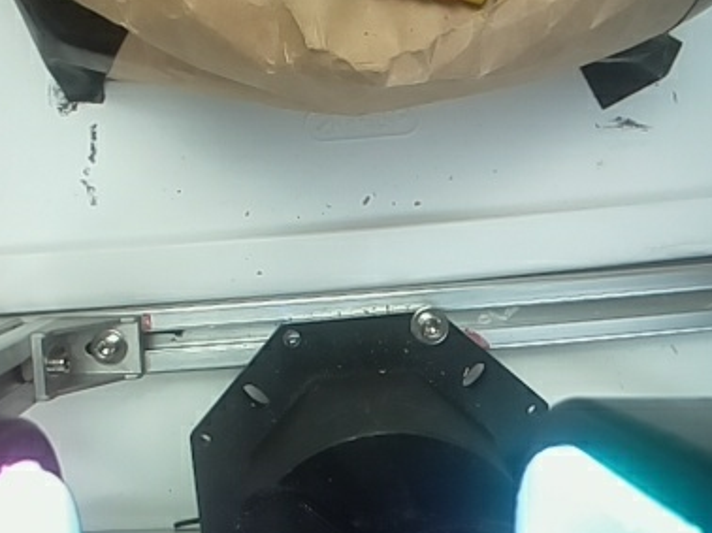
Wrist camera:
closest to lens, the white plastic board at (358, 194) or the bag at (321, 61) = the bag
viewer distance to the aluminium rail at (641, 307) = 286 mm
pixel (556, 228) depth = 283 mm
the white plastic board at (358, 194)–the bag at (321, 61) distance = 116 mm
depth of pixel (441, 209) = 280 mm
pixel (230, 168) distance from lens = 272 mm
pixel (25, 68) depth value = 264 mm
